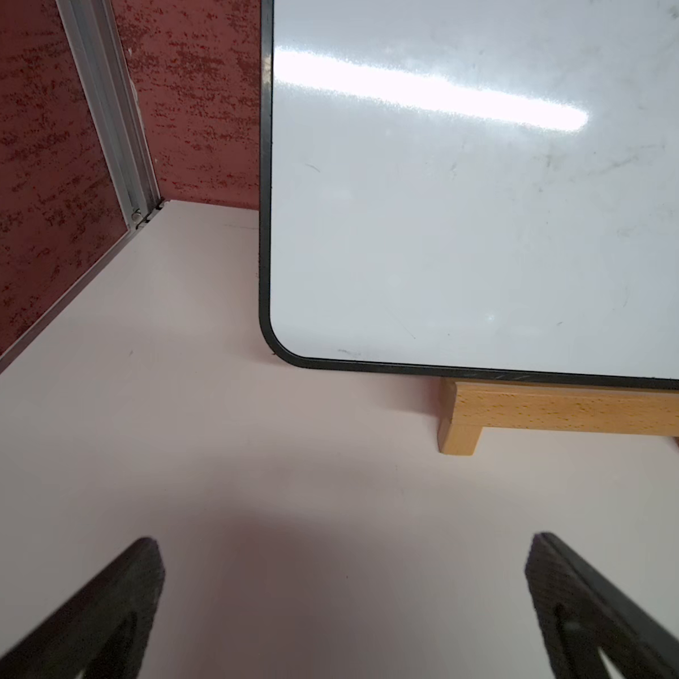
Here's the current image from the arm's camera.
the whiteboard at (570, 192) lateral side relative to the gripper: Right.
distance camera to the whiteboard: 17.7cm.
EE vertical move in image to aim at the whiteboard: Up.
